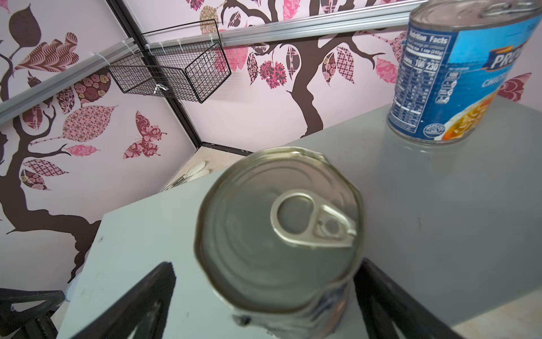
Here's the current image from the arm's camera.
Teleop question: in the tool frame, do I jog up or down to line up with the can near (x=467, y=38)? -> up
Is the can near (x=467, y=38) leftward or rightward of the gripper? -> right
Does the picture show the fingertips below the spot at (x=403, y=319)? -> no
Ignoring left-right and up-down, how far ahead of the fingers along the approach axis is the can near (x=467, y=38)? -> ~10.3 centimetres
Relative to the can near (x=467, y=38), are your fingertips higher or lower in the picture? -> lower
